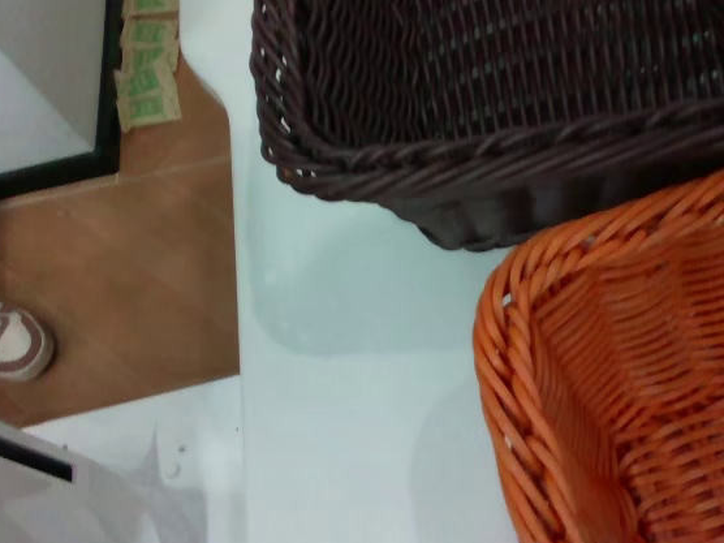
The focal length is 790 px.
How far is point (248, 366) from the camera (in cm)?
34.9
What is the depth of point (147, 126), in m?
1.387
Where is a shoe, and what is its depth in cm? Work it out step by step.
Location: (7, 341)
Opposite edges: (14, 306), (14, 380)
Apparent size = 380 - 306 = 74 px
Physical size: about 11.3 cm
Depth = focal length * physical size / apparent size = 790 * 11.3 / 74 = 120.6 cm
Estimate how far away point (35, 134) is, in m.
1.338
